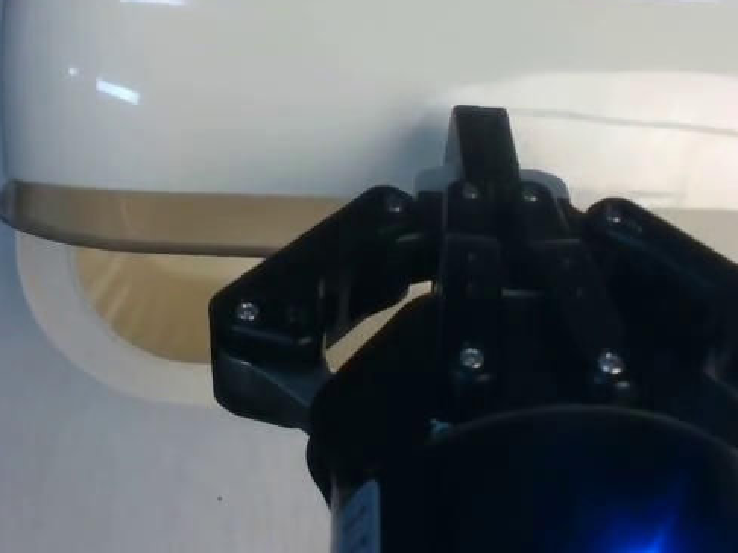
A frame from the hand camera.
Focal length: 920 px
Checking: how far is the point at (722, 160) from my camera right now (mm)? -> Depth: 287 mm.
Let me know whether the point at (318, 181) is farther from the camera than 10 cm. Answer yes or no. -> Yes
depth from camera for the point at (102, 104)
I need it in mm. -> I'd say 265 mm.
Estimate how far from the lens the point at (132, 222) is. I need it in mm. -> Estimated at 269 mm.
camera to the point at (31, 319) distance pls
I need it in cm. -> 55.8 cm.
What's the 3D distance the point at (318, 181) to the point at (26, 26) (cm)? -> Looks like 9.6 cm.
